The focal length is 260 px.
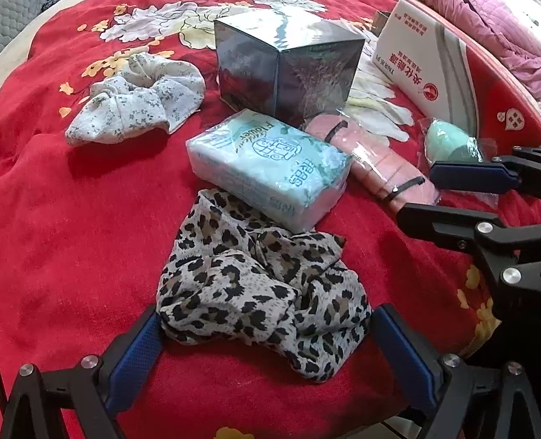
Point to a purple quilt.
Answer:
(486, 14)

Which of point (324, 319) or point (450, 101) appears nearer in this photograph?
point (324, 319)

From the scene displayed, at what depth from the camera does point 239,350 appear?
101 mm

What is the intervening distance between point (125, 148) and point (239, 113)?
0.249 ft

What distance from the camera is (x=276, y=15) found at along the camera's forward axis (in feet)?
0.470

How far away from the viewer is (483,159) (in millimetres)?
140

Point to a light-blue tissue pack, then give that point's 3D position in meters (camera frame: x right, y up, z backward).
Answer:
[270,170], at (0.000, 0.023, -0.118)

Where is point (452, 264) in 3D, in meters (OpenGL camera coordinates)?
(0.114, -0.027, -0.131)

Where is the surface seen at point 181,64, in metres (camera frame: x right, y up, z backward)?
(-0.067, 0.119, -0.163)

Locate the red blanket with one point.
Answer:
(43,233)

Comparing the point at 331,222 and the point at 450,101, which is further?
the point at 450,101

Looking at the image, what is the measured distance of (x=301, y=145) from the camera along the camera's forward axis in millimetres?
132

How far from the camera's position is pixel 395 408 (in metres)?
0.098

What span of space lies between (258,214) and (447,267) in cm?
11.9

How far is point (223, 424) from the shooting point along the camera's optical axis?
85mm

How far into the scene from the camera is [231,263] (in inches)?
3.79

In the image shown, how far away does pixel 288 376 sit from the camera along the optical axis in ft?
0.321

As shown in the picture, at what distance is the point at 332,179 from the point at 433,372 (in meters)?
0.094

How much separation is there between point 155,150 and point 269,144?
0.073 m

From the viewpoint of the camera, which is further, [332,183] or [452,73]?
[452,73]

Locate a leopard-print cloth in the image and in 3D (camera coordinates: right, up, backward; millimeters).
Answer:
(258, 275), at (-5, -21, -95)

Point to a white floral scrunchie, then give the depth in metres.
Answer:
[135,106], 0.124 metres
